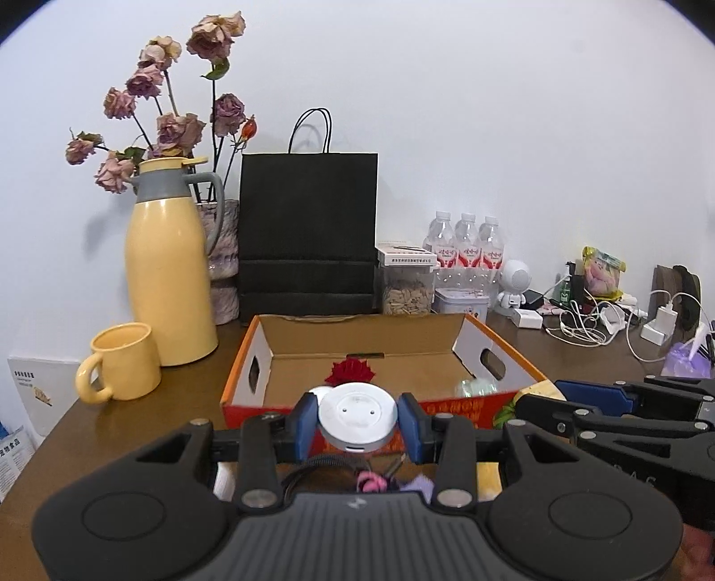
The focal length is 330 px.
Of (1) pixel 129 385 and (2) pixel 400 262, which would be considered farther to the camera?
(2) pixel 400 262

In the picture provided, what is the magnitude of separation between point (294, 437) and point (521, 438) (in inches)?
2.76

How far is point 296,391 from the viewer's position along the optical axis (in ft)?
1.357

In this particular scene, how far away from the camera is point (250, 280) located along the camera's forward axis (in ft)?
1.944

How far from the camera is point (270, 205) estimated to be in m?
0.555

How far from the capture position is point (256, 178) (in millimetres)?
536

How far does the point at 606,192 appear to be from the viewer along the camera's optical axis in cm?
72.0

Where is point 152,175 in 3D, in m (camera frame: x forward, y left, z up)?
(0.374, 0.295, 0.211)

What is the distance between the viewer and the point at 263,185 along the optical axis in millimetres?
542

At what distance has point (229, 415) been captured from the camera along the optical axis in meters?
0.262

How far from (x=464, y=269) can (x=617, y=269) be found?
1.856 ft

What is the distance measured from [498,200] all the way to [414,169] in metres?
0.223

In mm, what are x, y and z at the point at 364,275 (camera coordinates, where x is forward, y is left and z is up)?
(608, -12, 88)

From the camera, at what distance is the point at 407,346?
51.5cm

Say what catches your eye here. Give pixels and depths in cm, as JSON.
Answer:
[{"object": "seed jar", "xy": [406, 286], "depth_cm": 62.5}, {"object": "black paper bag", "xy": [308, 232], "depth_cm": 57.7}, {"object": "yellow mug", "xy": [120, 361], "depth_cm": 33.7}, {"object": "open cardboard box", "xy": [250, 357], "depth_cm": 37.8}, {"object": "yellow thermos jug", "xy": [167, 264], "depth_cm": 40.5}, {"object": "tin", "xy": [460, 302], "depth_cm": 63.4}]

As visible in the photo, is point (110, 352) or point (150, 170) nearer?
point (110, 352)

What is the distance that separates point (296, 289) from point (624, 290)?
1030 millimetres

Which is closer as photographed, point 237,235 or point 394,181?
point 237,235
